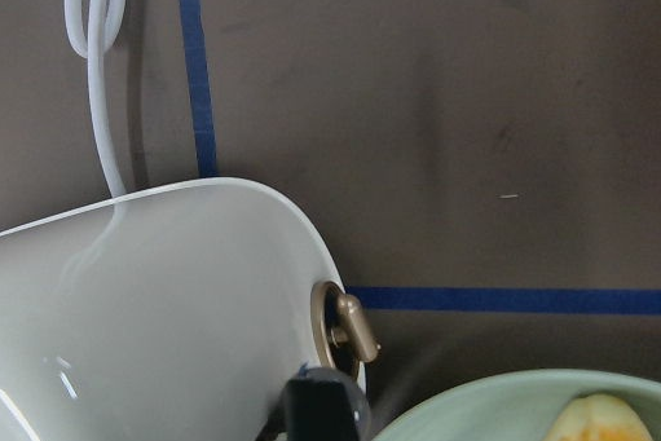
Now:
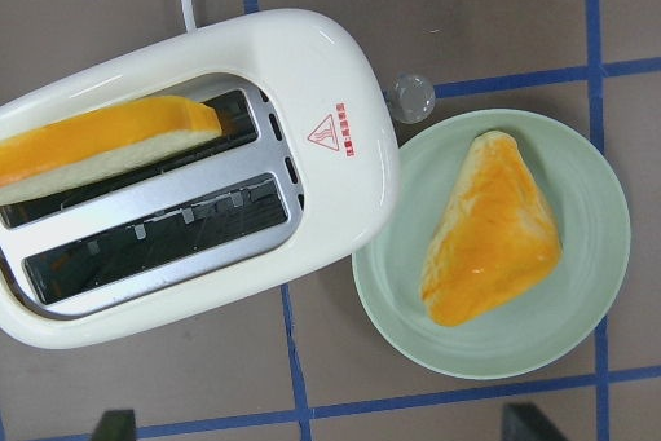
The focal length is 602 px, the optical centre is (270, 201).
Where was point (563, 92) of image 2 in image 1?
out of view
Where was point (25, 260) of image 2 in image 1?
out of view
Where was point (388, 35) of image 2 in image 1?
[423, 196]
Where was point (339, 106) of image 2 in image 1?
out of view
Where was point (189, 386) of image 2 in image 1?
out of view
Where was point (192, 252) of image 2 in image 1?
out of view
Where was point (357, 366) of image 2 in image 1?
out of view
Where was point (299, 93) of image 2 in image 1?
out of view
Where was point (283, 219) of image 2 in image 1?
out of view
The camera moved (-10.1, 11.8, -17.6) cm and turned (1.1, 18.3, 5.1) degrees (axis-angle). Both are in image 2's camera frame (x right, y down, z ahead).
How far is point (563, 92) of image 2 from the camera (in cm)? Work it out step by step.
In image 1: out of view, so can't triangulate
Depth ≈ 43.1 cm
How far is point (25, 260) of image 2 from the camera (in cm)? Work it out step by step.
In image 1: out of view, so can't triangulate
Depth ≈ 29.5 cm
